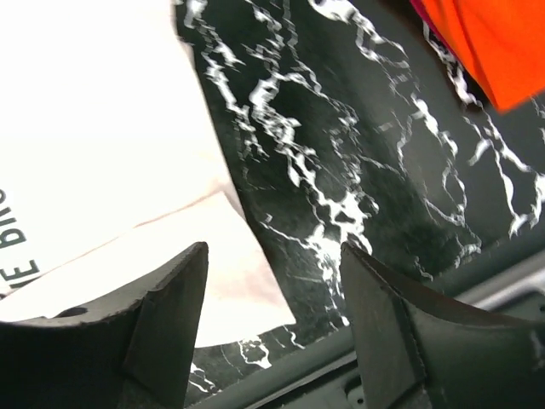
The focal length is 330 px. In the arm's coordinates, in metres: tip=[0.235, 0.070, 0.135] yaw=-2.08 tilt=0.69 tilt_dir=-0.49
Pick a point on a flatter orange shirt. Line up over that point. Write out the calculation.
Flatter orange shirt: at (496, 36)
Where the gripper would land: (276, 204)
Error right in the picture ≈ 0.145 m
Error up in the picture ≈ 0.115 m
Picture right, in the arm's axes = (cos(yaw), sin(yaw)) = (cos(-2.08), sin(-2.08)) = (-0.487, -0.873)
Picture up, in the arm's axes = (-sin(yaw), cos(yaw)) = (0.873, -0.487)
Move = error right * picture right + error up * picture up = 0.145 * (-0.487, -0.873) + 0.115 * (0.873, -0.487) = (0.030, -0.183) m
Target = tip + move = (0.235, 0.070) + (0.030, -0.183) = (0.265, -0.113) m
Distance to move = sqrt(0.030^2 + (-0.183)^2) = 0.185 m
Already lined up (within 0.02 m)? 0.185 >= 0.02, so no
